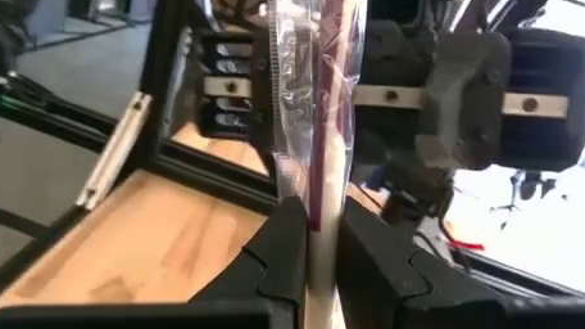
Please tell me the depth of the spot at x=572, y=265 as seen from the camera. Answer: 102.8 inches.
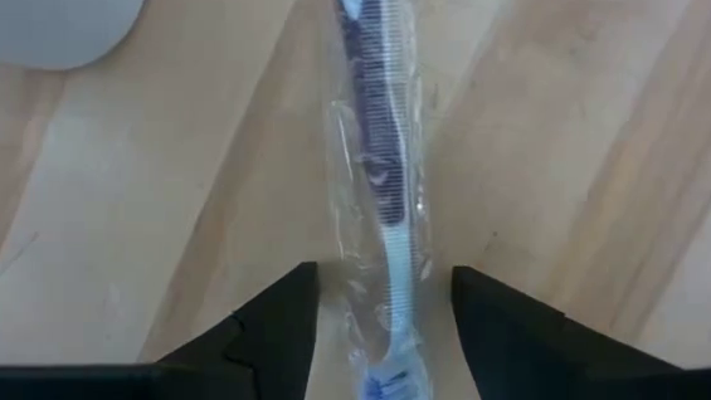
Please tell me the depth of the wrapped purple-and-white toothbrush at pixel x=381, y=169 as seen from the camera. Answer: 4.0 inches.
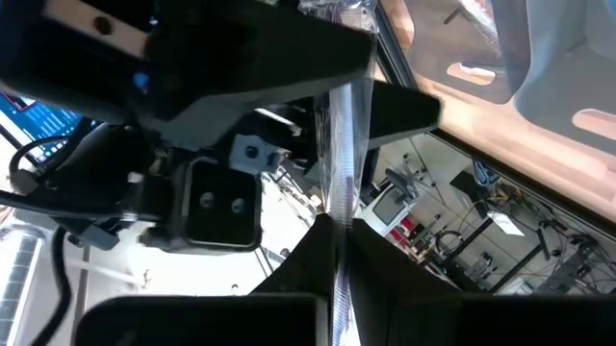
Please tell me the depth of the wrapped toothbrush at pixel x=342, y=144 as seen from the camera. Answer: 4.1 inches.
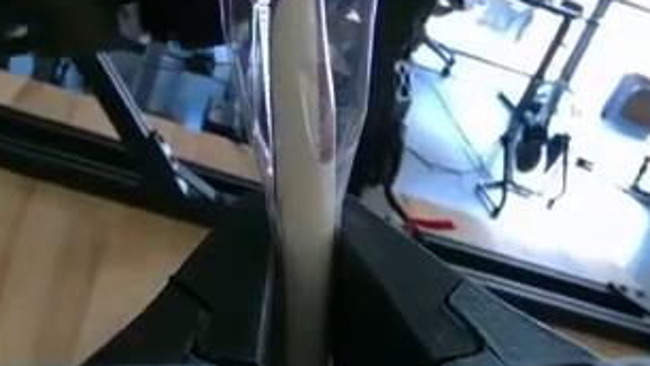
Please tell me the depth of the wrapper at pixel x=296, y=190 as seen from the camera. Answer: 3.5 inches.
